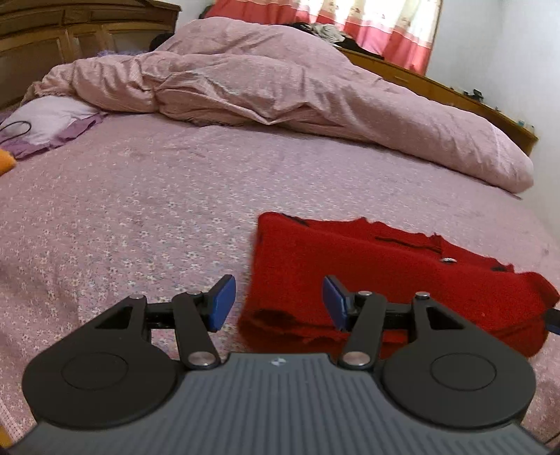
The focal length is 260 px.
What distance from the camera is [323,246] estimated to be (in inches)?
10.84

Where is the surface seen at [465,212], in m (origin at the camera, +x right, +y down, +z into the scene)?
(0.445, -0.017, 0.517)

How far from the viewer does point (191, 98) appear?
0.61 metres

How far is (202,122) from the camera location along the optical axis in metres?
0.65

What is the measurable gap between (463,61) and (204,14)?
9.086ft

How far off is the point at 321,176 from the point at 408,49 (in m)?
2.62

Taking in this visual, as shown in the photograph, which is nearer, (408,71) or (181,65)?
(181,65)

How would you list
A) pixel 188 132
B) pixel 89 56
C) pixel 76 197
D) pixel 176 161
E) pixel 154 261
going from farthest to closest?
pixel 89 56, pixel 188 132, pixel 176 161, pixel 76 197, pixel 154 261

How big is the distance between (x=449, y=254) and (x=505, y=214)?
1.481 feet

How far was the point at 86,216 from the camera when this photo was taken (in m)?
0.30

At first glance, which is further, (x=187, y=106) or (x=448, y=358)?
(x=187, y=106)

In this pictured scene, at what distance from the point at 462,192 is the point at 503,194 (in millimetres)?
311

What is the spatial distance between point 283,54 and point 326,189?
2.545 feet

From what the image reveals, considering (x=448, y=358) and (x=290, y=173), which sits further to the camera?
(x=290, y=173)

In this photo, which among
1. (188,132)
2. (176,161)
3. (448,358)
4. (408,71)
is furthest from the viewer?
(408,71)

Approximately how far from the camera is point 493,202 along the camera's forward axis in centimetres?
61.7

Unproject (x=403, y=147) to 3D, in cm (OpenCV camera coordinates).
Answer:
(36.9, -21.8, 70.3)

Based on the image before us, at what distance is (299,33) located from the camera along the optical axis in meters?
0.97

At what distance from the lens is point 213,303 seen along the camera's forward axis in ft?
0.33

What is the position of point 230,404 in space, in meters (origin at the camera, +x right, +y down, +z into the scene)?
(-0.011, 0.039, 0.045)

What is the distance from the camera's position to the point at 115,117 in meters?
0.63

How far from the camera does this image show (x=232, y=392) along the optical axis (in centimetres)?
4.8

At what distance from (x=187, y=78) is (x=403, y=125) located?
2.013ft
